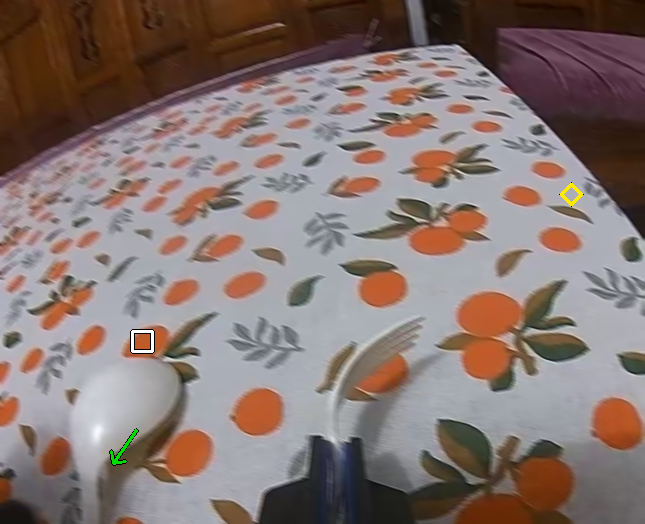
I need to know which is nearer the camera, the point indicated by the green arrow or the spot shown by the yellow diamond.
the point indicated by the green arrow
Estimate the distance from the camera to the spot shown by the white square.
around 21.1 cm
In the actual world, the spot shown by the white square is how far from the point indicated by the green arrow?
around 6.9 cm
